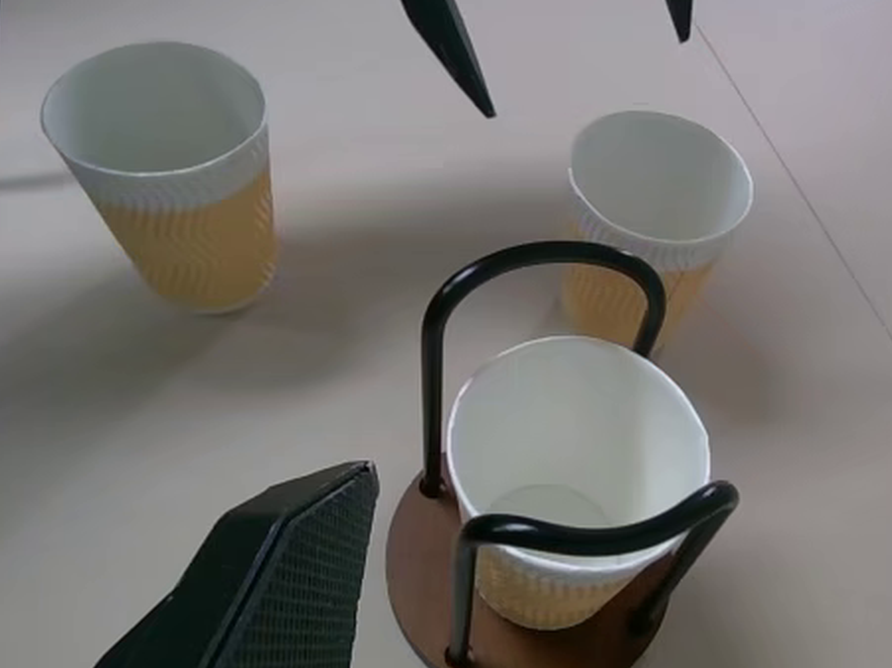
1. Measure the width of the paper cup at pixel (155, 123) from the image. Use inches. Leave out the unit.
3
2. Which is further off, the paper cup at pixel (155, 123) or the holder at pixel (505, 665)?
paper cup
